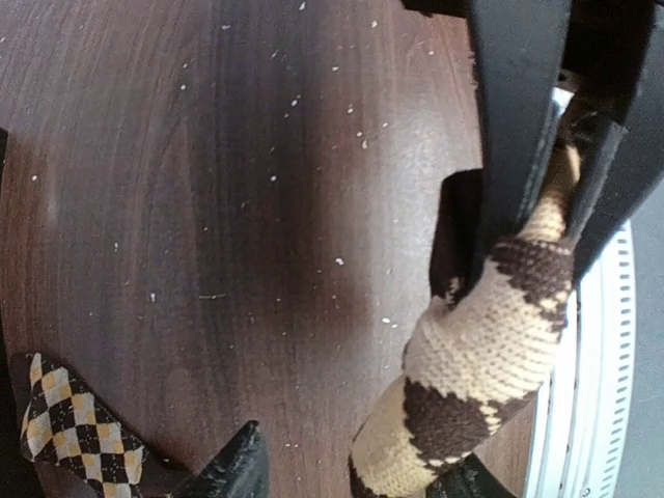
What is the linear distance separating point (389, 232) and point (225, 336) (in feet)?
0.43

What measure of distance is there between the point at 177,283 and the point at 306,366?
0.339 ft

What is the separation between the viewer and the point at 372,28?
0.25m

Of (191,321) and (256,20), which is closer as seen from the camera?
(191,321)

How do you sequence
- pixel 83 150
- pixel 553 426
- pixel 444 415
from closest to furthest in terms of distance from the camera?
pixel 444 415 < pixel 83 150 < pixel 553 426

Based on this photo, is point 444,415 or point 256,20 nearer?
point 444,415

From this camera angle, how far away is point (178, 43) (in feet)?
0.77

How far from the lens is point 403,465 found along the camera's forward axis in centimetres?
6.6

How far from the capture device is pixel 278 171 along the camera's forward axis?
23.3 centimetres

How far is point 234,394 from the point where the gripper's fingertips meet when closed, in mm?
149

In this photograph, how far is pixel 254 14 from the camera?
0.796 feet

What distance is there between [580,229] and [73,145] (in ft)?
1.06

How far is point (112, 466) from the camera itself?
7.62 inches

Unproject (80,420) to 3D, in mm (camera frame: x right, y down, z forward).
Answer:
(-199, 123, 196)

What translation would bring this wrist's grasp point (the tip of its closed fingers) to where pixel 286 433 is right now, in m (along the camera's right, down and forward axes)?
(-0.038, 0.066, 0.125)

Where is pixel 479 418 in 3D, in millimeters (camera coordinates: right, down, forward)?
(27, 30, 59)

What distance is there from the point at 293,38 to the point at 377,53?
0.07 m

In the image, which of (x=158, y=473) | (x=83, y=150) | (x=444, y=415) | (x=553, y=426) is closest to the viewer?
(x=444, y=415)

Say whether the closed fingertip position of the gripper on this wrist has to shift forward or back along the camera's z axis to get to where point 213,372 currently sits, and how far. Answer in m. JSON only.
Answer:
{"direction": "forward", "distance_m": 0.123}

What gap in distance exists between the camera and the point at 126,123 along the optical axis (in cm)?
22.4

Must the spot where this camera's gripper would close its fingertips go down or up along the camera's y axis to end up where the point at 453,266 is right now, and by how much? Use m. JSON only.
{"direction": "up", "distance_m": 0.051}

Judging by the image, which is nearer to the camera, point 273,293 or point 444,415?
point 444,415

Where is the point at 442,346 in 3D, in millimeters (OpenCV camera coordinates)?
(20, 17, 66)

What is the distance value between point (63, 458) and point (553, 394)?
40.3 cm

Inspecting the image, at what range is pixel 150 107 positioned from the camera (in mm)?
227

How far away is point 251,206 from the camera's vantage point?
0.23m
